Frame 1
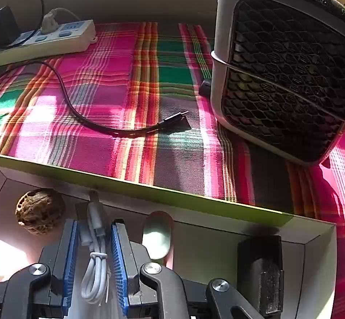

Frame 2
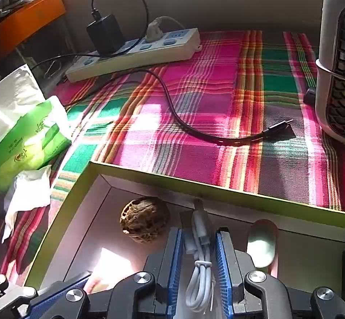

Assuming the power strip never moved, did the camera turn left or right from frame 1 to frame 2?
left
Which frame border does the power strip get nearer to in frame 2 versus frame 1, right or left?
right
